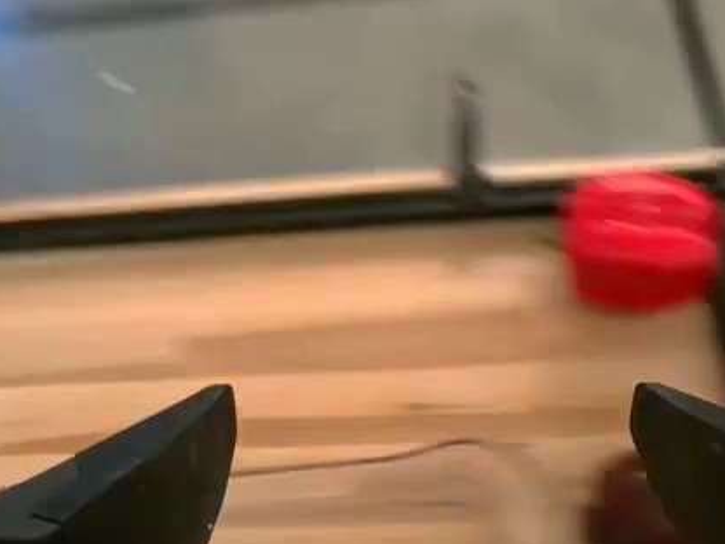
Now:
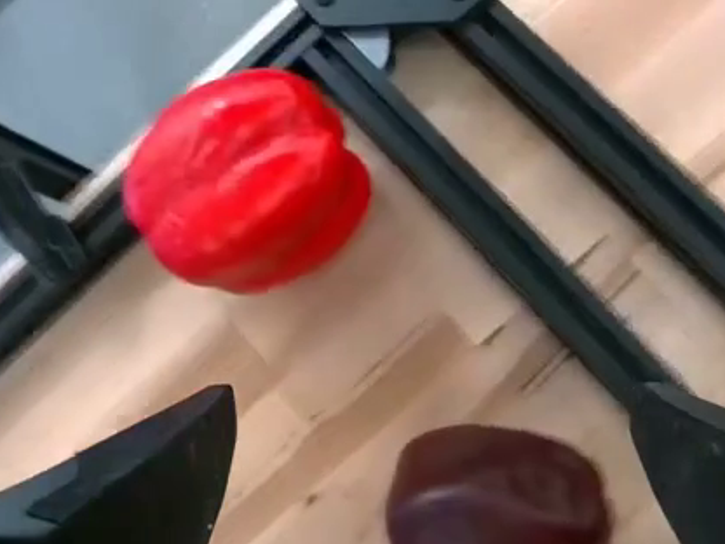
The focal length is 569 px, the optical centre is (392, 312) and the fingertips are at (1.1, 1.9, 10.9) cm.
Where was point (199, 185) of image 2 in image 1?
[626, 220]
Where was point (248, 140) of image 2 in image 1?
[668, 217]
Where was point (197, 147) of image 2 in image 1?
[639, 201]
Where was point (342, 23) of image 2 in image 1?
out of view
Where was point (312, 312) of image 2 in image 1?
[590, 338]
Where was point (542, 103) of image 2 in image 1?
out of view
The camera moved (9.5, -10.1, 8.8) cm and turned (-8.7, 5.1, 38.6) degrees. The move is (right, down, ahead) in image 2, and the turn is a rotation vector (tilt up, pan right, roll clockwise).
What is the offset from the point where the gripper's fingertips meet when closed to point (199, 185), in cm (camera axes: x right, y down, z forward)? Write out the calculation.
Same point in image 1: (626, 220)
Lens distortion: small
With the camera's turn undone = (626, 220) rotated by (8.7, -5.1, -38.6) degrees = (445, 23)
Disparity in x = 445 − 199 = 246 px
Pixels from centre = 445 − 392 = 53 px
Depth = (focal length × move right − pixels from centre × move ahead) ÷ disparity = (569 × 9.5 − 53 × 8.8) ÷ 246 = (5405.5 − 466.4) ÷ 246 = 4939.1 ÷ 246 = 20.1 cm
Right of the camera = (x − centre x) × depth ÷ focal length = (199 − 392) × 20.1 ÷ 569 = -6.8 cm
Down from the camera = (y − centre y) × depth ÷ focal length = (185 − 312) × 20.1 ÷ 569 = -4.5 cm
From the fingertips = (right, down, depth) − fingertips = (-6.8, -4.5, 20.1) − (1.1, 1.9, 10.9) = (-7.9, -6.4, 9.2) cm
Would closing now pinch that exact spot? no
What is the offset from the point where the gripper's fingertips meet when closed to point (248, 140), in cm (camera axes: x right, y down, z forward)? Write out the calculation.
Same point in image 1: (668, 217)
Lens distortion: small
With the camera's turn undone = (668, 217) rotated by (8.7, -5.1, -38.6) degrees = (476, -6)
Disparity in x = 476 − 248 = 228 px
Pixels from centre = 476 − 392 = 84 px
Depth = (focal length × move right − pixels from centre × move ahead) ÷ disparity = (569 × 9.5 − 84 × 8.8) ÷ 228 = (5405.5 − 739.2) ÷ 228 = 4666.3 ÷ 228 = 20.5 cm
Right of the camera = (x − centre x) × depth ÷ focal length = (248 − 392) × 20.5 ÷ 569 = -5.2 cm
Down from the camera = (y − centre y) × depth ÷ focal length = (140 − 312) × 20.5 ÷ 569 = -6.2 cm
From the fingertips = (right, down, depth) − fingertips = (-5.2, -6.2, 20.5) − (1.1, 1.9, 10.9) = (-6.3, -8.1, 9.6) cm
Would closing now pinch that exact spot? no
